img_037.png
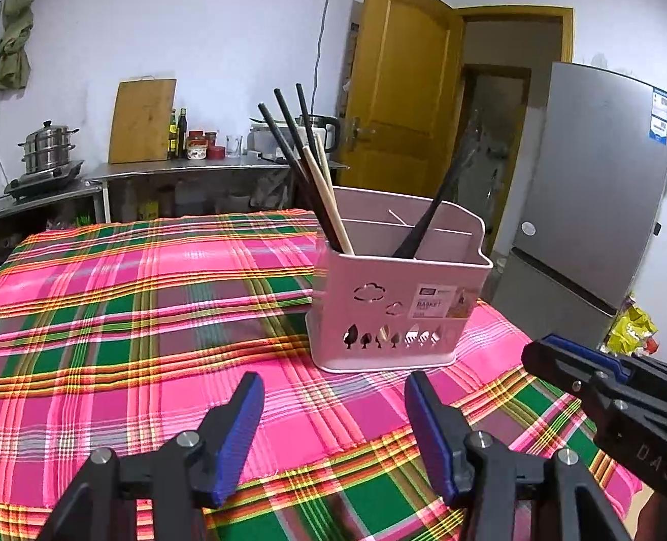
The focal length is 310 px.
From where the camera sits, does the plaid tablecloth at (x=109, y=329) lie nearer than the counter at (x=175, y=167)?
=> yes
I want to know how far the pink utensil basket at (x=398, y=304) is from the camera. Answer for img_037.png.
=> The camera is 24.2 cm from the pink utensil basket at (x=398, y=304).
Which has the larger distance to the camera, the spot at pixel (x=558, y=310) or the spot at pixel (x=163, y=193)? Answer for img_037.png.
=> The farther one is the spot at pixel (x=163, y=193).
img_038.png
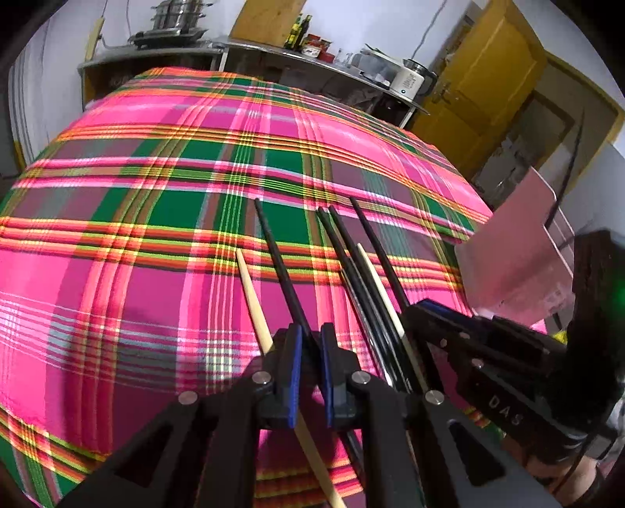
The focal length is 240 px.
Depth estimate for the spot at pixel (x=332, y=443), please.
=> Looks like 9.8 cm.
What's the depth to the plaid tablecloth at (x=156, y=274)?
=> 11.3 cm from the camera.
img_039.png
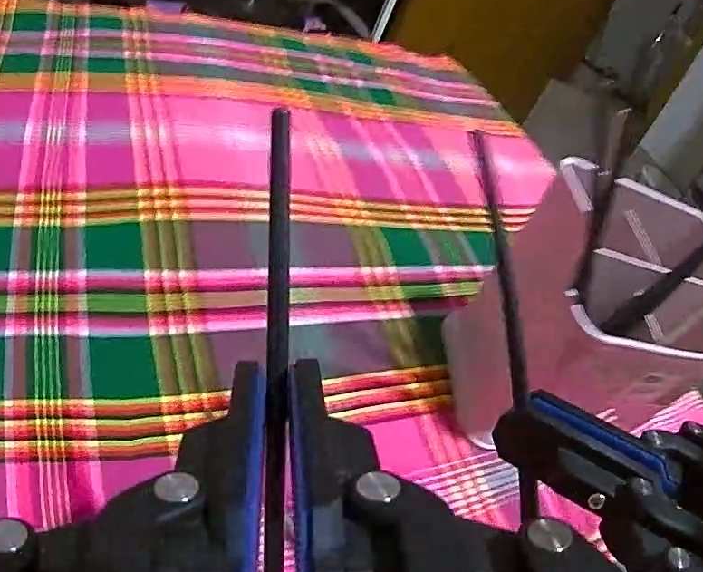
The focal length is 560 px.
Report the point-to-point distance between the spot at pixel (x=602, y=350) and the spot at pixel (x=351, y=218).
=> About 20.1 cm, straight-line.
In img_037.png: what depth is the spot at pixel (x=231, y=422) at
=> It's 8.2 cm away.
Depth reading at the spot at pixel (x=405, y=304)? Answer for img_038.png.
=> I'd say 16.1 cm.
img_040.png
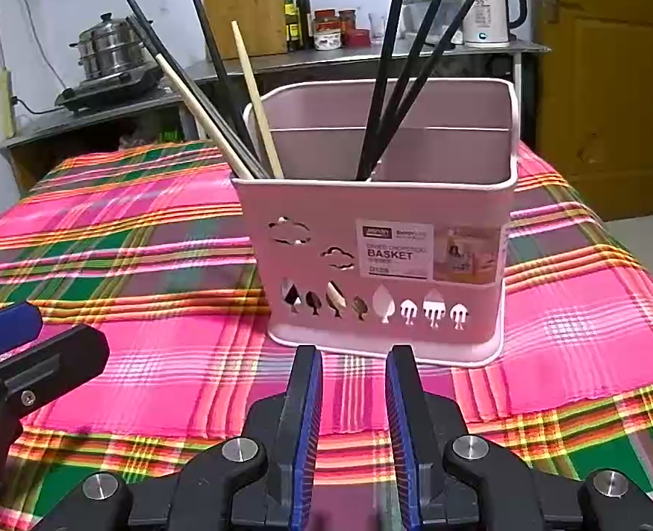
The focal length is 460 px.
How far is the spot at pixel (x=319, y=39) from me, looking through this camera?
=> It's about 144.3 cm away.
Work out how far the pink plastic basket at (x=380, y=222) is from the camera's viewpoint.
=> Its depth is about 21.6 cm.
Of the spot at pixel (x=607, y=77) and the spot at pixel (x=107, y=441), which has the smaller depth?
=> Looks like the spot at pixel (x=107, y=441).
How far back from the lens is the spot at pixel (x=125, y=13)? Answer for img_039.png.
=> I'd say 46.5 cm.
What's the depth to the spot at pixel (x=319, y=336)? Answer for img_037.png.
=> Roughly 26.3 cm.
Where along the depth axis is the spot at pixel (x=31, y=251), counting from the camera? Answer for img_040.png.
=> Close to 44.4 cm.
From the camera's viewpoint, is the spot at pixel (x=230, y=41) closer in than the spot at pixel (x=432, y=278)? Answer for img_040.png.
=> no
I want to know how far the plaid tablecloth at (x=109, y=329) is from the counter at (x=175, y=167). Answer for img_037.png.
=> About 106.1 cm apart.
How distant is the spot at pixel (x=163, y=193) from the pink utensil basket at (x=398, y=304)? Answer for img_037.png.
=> Roughly 146.8 cm in a straight line.
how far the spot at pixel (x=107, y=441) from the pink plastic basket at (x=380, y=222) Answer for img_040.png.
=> That's roughly 19.1 cm.
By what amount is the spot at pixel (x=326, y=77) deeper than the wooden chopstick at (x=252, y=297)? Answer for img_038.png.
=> by 95.8 cm
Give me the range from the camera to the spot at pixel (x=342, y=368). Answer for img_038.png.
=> Maybe 8.4 cm.
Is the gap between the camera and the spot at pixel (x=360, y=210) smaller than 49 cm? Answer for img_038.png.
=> yes
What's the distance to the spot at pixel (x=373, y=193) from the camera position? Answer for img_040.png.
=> It's about 20.7 cm away.
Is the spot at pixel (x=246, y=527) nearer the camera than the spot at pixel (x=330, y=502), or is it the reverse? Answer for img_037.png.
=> The spot at pixel (x=246, y=527) is closer.
